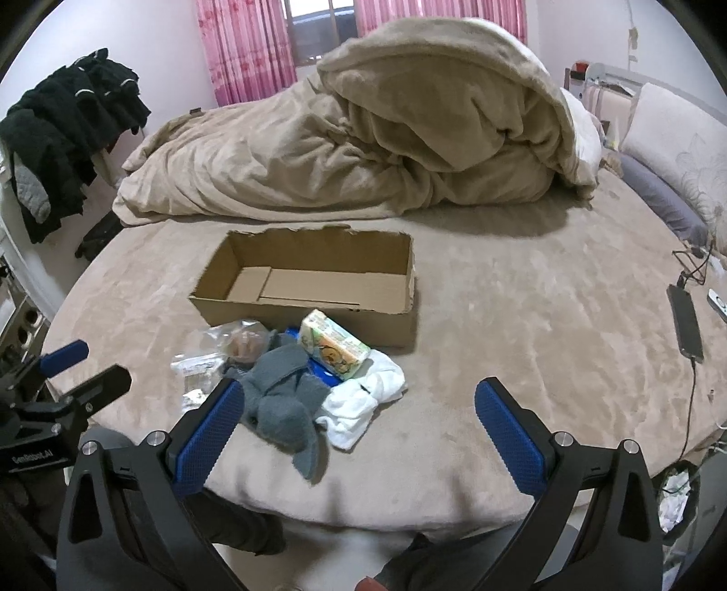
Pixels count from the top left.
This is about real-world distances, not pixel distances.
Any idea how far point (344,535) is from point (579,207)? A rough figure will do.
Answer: Close to 0.96 m.
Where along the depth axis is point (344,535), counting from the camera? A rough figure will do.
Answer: Around 0.49 m.
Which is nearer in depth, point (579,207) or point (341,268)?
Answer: Point (341,268) sits closer.
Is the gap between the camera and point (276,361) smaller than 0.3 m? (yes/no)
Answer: yes
